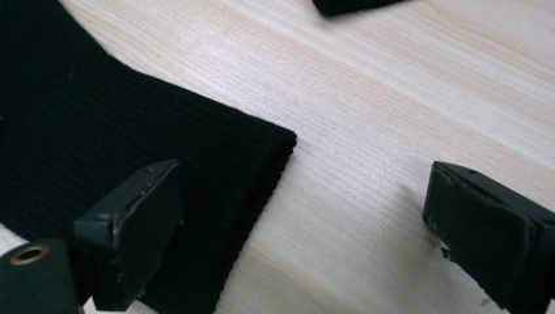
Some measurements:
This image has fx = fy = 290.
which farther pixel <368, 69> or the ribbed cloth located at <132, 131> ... pixel <368, 69>
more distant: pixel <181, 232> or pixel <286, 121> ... pixel <286, 121>
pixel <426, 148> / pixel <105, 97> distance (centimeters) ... 12.6
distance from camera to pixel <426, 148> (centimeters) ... 11.3
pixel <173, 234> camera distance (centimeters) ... 8.2
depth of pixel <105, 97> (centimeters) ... 10.7
